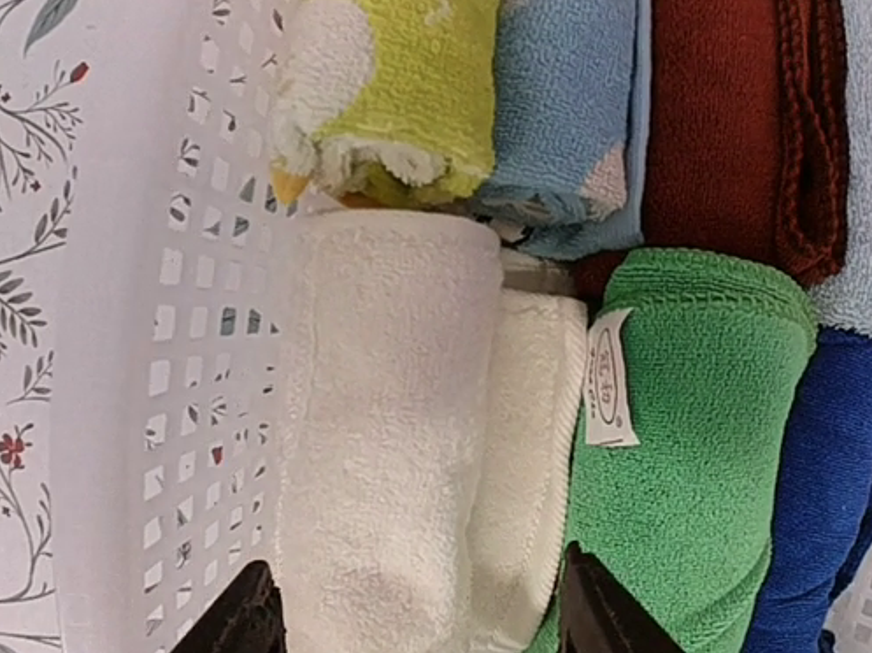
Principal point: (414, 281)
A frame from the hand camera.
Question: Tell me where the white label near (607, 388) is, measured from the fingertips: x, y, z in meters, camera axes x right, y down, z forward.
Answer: 0.048, -0.025, 0.052

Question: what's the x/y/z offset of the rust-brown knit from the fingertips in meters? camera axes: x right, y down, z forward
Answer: 0.088, -0.089, 0.047

